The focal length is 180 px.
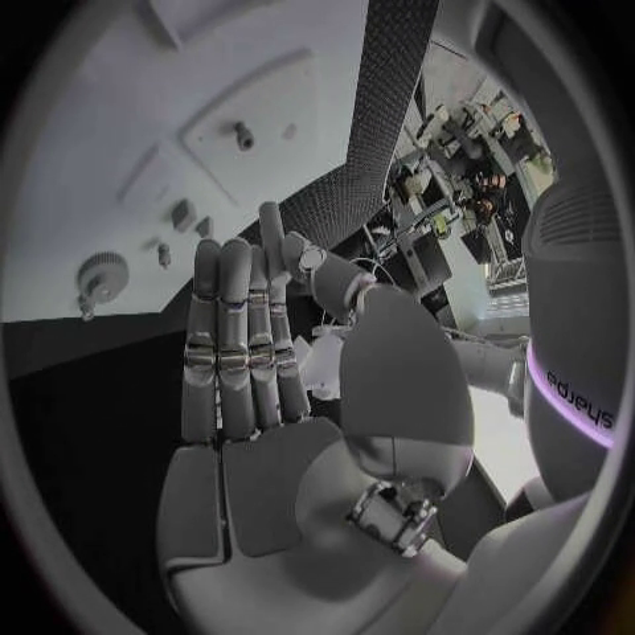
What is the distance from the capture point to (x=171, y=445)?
29.8 centimetres

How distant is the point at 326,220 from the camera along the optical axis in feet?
1.337

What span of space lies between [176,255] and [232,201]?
0.095 metres

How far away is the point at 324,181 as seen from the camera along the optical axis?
26.4 cm

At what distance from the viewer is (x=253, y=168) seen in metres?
0.158

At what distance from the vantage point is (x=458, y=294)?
9.729 ft

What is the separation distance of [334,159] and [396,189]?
1.330m

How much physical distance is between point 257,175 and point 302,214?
6.40 inches

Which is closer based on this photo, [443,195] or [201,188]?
[201,188]

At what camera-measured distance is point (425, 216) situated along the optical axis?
3.503 feet

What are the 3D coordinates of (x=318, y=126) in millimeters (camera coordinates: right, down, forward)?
(6, -163, 149)

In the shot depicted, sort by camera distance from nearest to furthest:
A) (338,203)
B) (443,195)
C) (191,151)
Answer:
(191,151), (338,203), (443,195)

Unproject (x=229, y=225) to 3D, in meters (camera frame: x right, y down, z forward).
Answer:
(-0.113, -0.100, 0.216)

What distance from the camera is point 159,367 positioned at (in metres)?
0.336

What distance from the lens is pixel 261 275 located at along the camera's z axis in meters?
0.103

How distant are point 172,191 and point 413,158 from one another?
4.917 feet

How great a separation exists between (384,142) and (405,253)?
1092 millimetres

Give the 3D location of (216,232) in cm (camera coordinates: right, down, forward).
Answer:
(-12.7, -8.9, 20.6)

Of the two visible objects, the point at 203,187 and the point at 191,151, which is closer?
the point at 191,151

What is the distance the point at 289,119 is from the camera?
0.125 meters

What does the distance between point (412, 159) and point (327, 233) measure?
3.726ft

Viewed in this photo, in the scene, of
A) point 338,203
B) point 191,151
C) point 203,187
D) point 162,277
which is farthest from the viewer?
point 338,203

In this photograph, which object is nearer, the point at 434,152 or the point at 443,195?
the point at 443,195
